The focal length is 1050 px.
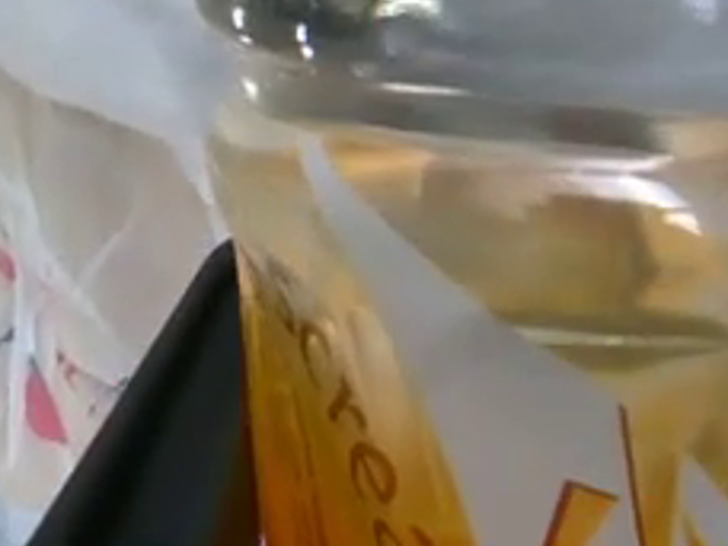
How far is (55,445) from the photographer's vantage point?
32.9 centimetres

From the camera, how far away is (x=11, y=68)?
1.301 ft

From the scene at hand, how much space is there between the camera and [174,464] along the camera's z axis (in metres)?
0.09

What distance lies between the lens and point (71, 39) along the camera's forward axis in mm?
401

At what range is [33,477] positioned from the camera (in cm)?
31.2

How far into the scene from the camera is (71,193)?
43.1 cm
